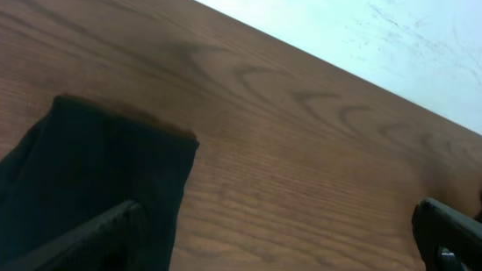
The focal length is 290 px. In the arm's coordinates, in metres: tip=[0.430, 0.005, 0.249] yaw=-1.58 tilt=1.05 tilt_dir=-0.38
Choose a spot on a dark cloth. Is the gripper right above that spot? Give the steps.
Dark cloth: at (94, 160)
Where the gripper would land: (144, 244)
Gap right in the picture ~ -0.066 m
Gap up in the picture ~ 0.071 m
Picture right, in the arm's axes = (cos(yaw), sin(yaw)) = (cos(-1.58), sin(-1.58)) = (-0.009, -1.000)
Picture up, in the arm's axes = (-sin(yaw), cos(yaw)) = (1.000, -0.009)
Move = gap right * picture right + gap up * picture up = -0.066 * (-0.009, -1.000) + 0.071 * (1.000, -0.009) = (0.072, 0.065) m
New position = tip + move = (0.430, 0.005) + (0.072, 0.065) = (0.502, 0.070) m
Distance to move = sqrt(0.072**2 + 0.065**2) = 0.097 m
Lined up (within 0.02 m)? 0.097 >= 0.02, so no
